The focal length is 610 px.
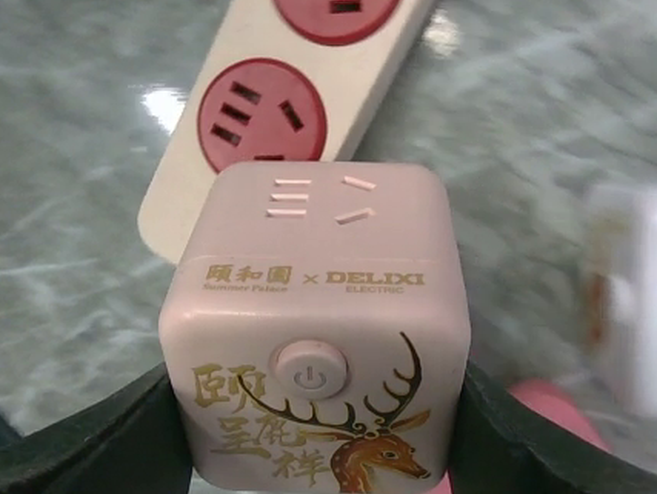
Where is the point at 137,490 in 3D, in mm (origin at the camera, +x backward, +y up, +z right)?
(-102, -42, -33)

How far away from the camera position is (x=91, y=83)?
209mm

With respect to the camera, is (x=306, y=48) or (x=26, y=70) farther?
(x=26, y=70)

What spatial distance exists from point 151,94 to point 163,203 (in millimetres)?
43

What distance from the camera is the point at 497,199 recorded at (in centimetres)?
19.3

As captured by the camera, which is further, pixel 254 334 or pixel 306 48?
pixel 306 48

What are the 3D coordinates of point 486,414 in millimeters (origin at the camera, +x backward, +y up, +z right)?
(-100, -28, 27)

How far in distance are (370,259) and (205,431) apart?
48mm

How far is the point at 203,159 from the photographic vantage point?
17.8 cm

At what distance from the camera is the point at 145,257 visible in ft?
0.703

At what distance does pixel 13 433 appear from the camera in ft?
0.762

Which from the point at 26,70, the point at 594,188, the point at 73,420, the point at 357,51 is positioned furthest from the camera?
the point at 26,70

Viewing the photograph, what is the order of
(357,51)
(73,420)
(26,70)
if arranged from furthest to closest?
(26,70) > (357,51) > (73,420)

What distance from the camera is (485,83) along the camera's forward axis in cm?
18.9

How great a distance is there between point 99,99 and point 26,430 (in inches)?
5.09

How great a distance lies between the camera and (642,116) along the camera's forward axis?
0.183m

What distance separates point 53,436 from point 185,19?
0.491ft

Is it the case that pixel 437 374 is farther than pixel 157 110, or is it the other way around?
pixel 157 110

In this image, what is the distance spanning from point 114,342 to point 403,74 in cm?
13.8

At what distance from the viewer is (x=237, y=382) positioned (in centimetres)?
11.2

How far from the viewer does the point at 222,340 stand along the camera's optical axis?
107mm

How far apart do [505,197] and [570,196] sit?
20 mm

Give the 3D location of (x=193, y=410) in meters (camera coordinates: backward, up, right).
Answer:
(-0.117, -0.032, -0.026)
